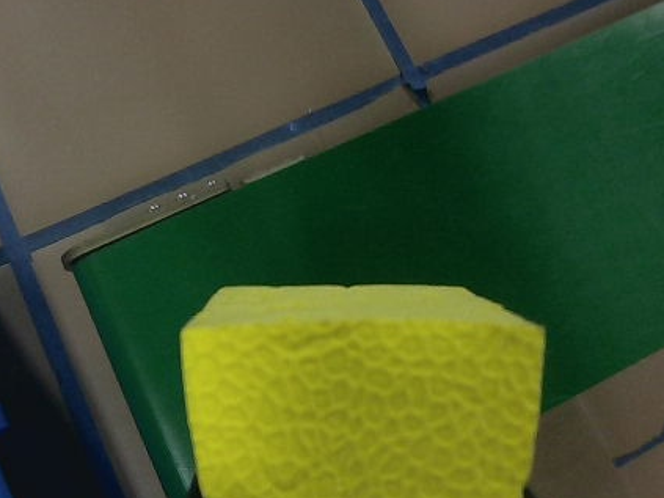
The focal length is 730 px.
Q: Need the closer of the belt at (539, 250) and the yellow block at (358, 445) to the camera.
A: the yellow block
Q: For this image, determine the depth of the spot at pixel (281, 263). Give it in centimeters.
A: 32.5 cm
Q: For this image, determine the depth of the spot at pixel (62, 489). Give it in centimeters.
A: 36.0 cm
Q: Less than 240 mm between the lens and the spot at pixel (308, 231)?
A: no
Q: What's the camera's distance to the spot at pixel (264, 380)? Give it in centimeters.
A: 12.8 cm
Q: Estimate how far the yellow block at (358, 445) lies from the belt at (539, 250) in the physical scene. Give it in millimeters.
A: 228 mm
